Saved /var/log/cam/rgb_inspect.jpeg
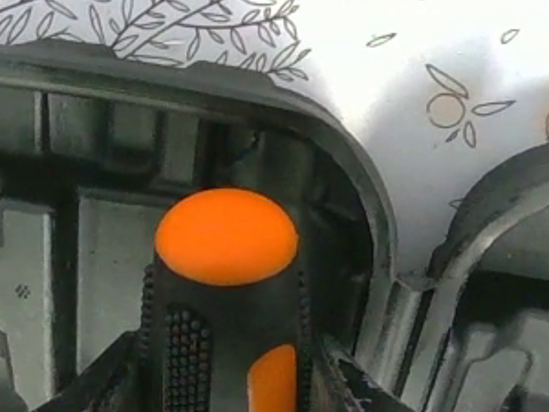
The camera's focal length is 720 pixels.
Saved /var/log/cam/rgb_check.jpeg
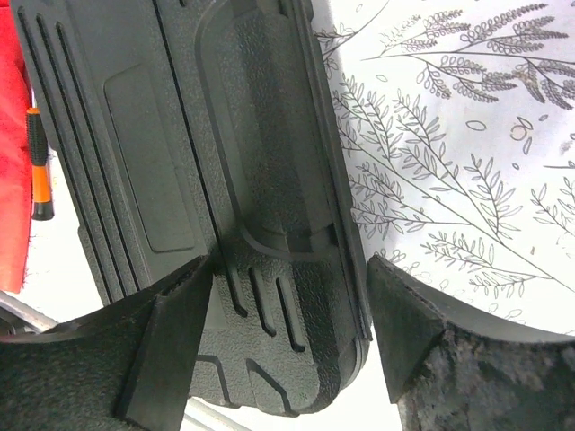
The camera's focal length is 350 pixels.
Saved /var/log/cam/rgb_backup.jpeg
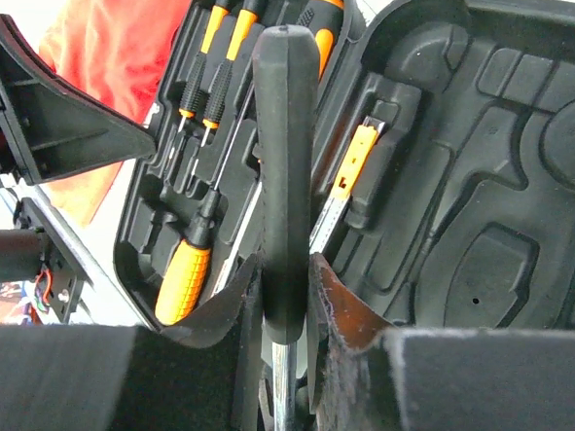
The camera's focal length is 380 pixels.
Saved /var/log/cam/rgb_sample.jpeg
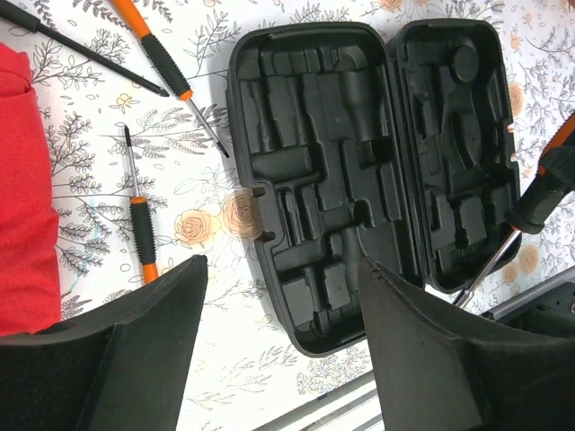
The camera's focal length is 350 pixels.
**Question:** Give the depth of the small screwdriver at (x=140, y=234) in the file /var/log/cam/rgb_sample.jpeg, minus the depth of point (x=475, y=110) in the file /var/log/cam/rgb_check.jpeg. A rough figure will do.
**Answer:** 8 cm.

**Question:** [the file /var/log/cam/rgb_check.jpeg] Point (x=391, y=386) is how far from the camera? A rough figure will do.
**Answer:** Roughly 11 cm.

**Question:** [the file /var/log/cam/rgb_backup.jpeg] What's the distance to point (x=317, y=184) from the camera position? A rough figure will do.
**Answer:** Roughly 20 cm.

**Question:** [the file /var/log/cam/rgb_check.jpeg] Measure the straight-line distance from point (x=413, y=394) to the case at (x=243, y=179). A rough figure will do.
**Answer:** Roughly 9 cm.

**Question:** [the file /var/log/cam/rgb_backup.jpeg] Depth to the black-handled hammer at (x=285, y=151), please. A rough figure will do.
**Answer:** Roughly 10 cm.

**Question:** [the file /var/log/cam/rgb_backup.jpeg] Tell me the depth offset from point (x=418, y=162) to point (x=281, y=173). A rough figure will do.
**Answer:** Roughly -7 cm.

